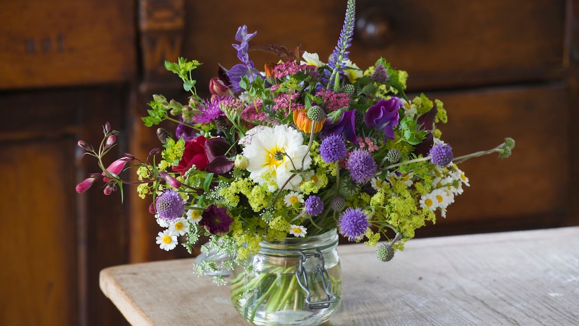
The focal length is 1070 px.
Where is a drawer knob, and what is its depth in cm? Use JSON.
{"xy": [374, 27], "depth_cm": 130.2}
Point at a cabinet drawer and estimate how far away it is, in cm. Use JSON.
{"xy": [527, 162], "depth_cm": 145.2}
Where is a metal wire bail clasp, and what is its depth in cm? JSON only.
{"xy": [314, 277], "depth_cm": 81.5}
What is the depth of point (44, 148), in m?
1.281
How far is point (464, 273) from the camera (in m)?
0.985
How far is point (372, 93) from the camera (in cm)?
82.4
